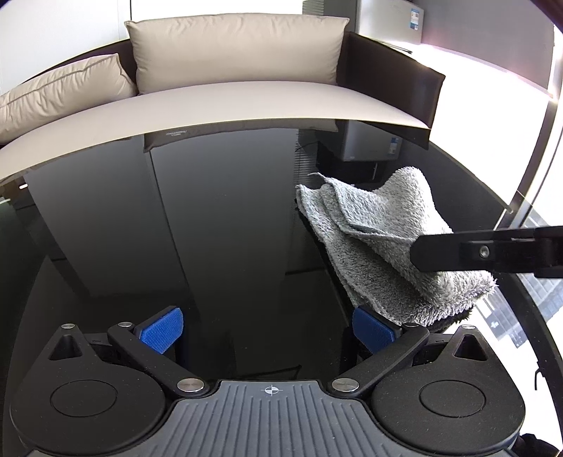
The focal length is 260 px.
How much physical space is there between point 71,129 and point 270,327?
0.877 m

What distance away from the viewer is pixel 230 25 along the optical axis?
765 millimetres

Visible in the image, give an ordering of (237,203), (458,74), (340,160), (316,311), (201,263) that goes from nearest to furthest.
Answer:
(316,311) → (201,263) → (237,203) → (340,160) → (458,74)

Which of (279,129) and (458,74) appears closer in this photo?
(279,129)

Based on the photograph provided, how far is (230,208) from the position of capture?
0.824ft

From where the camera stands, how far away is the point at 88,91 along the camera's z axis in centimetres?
70.8

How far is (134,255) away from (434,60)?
1.704 m

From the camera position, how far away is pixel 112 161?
1.122 ft

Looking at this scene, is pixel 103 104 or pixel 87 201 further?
pixel 103 104

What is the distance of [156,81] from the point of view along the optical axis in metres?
0.867

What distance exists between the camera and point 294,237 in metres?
0.223

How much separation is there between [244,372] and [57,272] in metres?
0.202

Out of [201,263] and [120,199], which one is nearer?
[201,263]

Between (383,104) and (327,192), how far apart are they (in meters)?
0.793

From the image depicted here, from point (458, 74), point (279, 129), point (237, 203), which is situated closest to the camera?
point (237, 203)

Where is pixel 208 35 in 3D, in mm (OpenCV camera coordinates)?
(-240, -838, 770)

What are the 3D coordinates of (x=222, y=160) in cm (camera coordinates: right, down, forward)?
(-6.1, -11.0, 32.2)

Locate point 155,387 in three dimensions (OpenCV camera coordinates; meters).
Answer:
(-0.030, 0.037, 0.057)

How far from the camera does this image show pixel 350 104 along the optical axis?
0.706 meters

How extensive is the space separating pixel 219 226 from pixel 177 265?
0.180ft

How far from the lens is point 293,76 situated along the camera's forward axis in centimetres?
95.7

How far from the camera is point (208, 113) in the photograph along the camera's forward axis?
0.576 meters

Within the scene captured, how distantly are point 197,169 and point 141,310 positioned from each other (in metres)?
0.196
